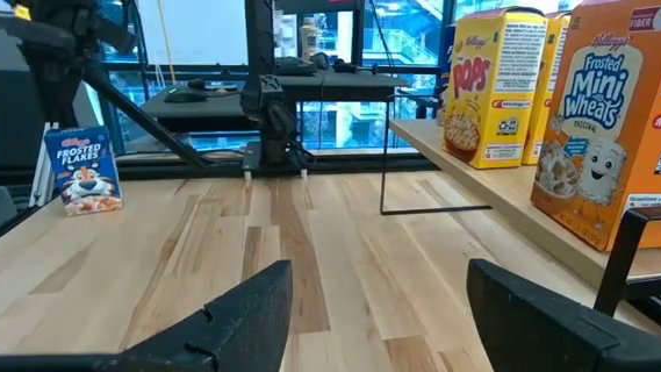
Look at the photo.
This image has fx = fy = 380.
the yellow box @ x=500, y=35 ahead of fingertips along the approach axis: 21 cm.
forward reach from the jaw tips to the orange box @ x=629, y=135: 8 cm.
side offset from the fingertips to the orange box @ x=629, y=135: Right: 12 cm.
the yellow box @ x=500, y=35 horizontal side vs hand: Right.
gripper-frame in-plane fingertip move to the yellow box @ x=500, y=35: Right: 10 cm and up: 8 cm.
